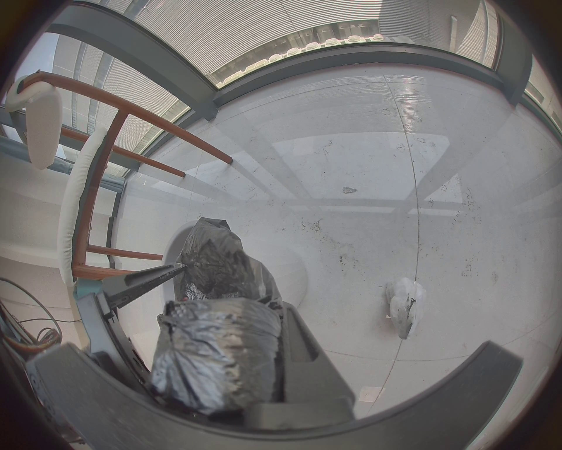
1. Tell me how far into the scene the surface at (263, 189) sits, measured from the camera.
448 mm
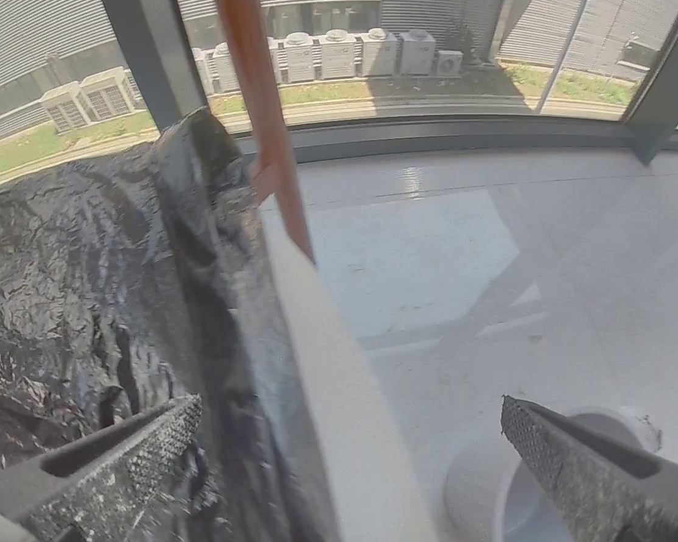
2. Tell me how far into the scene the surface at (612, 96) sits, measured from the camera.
785 mm
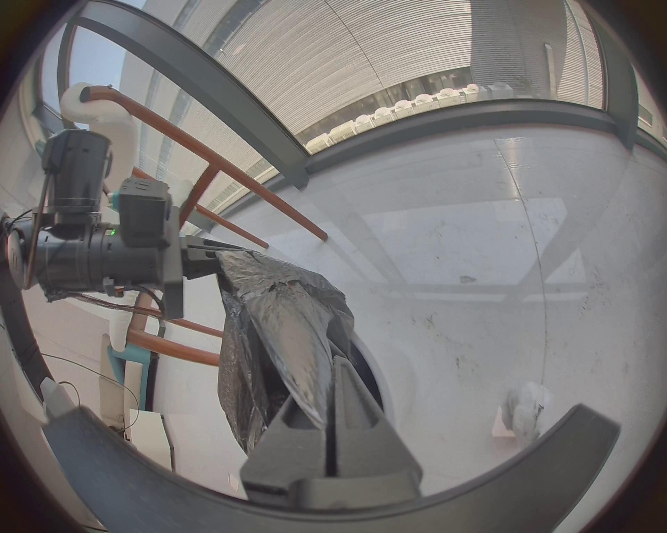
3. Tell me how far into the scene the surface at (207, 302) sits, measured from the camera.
1019 mm
